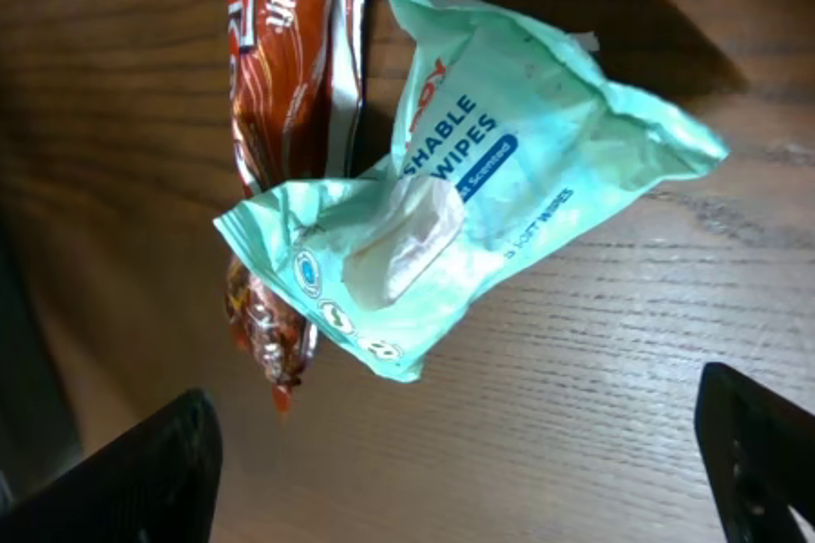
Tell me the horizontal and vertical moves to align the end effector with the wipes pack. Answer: 0.4 in to the right; 0.9 in up
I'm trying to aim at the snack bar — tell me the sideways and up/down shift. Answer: 1.6 in to the left; 1.8 in up
